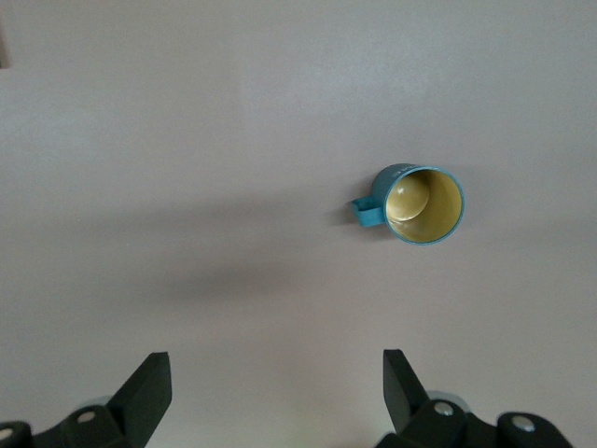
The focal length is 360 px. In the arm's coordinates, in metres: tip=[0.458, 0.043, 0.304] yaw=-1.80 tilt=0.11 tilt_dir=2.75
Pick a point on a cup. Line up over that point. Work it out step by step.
Cup: at (417, 200)
Spot straight below the gripper: (293, 219)
Error right in the image: about 0.157 m
Error up in the image: about 0.024 m
Image right, in the arm's axes = (cos(yaw), sin(yaw)) = (cos(-1.80), sin(-1.80)) = (-0.227, -0.974)
Image up, in the arm's axes = (-sin(yaw), cos(yaw)) = (0.974, -0.227)
Move = error right * image right + error up * image up = 0.157 * (-0.227, -0.974) + 0.024 * (0.974, -0.227) = (-0.012, -0.158) m
Target = tip + move = (0.458, 0.043) + (-0.012, -0.158) = (0.446, -0.115) m
Length of the move = sqrt((-0.012)^2 + (-0.158)^2) = 0.158 m
Lined up before the move (within 0.02 m)? 0.158 >= 0.02, so no
